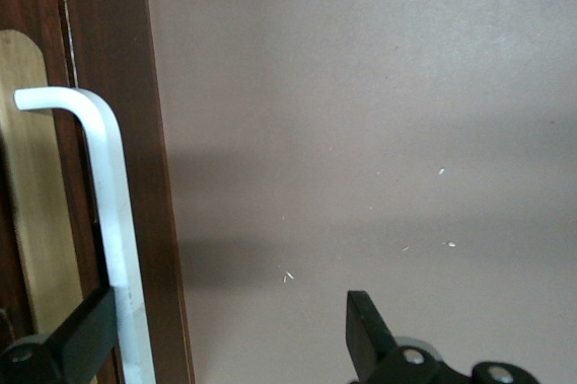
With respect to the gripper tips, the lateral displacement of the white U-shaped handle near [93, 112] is 0.045 m left.
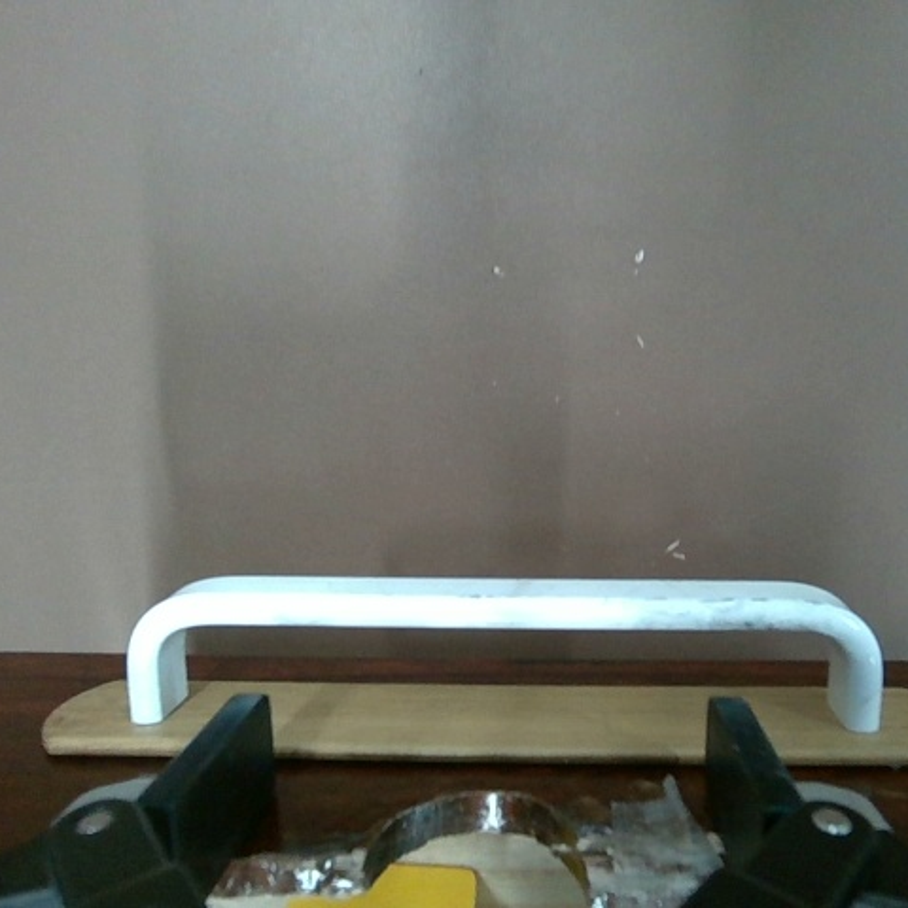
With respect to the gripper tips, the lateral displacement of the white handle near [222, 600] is 0.068 m left.
